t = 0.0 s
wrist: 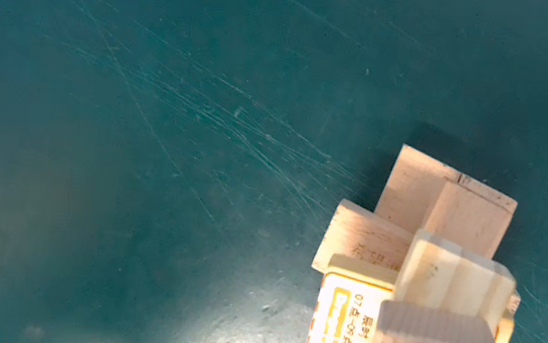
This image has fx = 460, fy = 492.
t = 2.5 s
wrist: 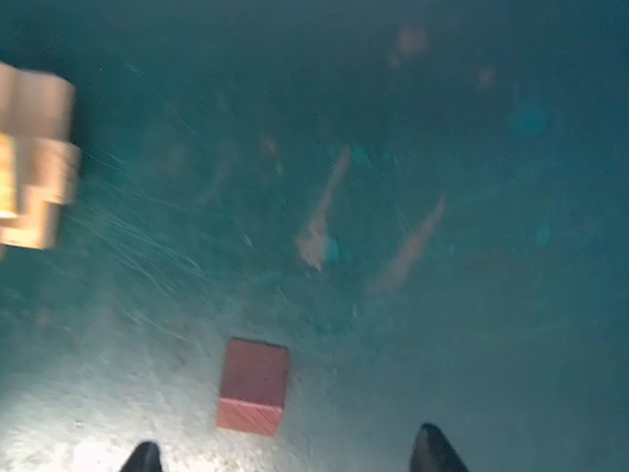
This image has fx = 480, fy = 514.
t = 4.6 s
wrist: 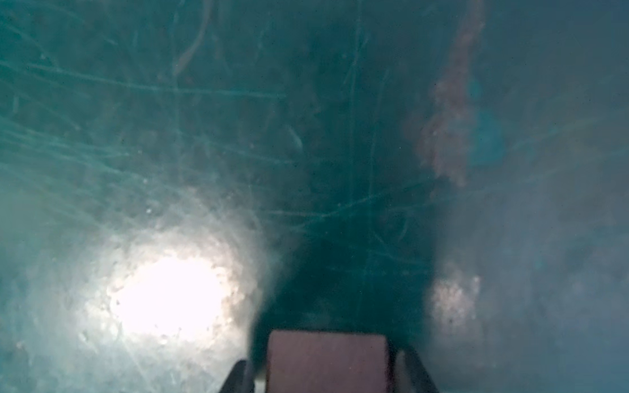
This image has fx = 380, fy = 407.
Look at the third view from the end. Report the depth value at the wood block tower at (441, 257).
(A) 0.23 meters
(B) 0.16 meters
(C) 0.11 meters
C
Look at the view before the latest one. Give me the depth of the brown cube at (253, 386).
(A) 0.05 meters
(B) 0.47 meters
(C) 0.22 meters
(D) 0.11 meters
C
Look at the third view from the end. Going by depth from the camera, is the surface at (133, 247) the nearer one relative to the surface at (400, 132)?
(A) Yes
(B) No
B
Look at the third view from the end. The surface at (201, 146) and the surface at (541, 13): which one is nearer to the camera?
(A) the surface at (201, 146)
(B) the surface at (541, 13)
B
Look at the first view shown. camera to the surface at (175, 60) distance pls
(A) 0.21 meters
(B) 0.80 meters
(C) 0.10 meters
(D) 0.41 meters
A
